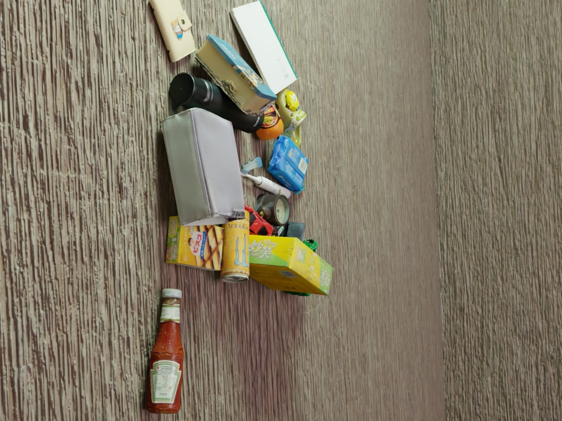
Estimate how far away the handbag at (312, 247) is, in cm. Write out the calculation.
Opposite edges: (307, 239), (297, 295)
Real size across the line of sight ≈ 14.5 cm
Size in the image = √((307 − 297)² + (295 − 239)²) = 57 px
Focal length ≈ 540 px
Depth = focal length × real size / size in the image = 540 × 14.5 / 57 = 137.4 cm
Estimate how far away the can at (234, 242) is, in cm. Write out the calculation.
Opposite edges: (244, 211), (244, 281)
Real size across the line of sight ≈ 14.3 cm
Size in the image = 281 − 211 = 70 px
Depth = focal length × real size / size in the image = 540 × 14.3 / 70 = 110.3 cm
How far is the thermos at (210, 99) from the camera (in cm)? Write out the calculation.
Opposite edges: (168, 92), (263, 118)
Real size across the line of sight ≈ 19.8 cm
Size in the image = √((263 − 168)² + (118 − 92)²) = 98 px
Depth = focal length × real size / size in the image = 540 × 19.8 / 98 = 109.1 cm
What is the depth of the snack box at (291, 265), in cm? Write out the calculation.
Opposite edges: (249, 260), (332, 268)
Real size across the line of sight ≈ 18.5 cm
Size in the image = √((332 − 249)² + (268 − 260)²) = 83 px
Depth = focal length × real size / size in the image = 540 × 18.5 / 83 = 120.4 cm
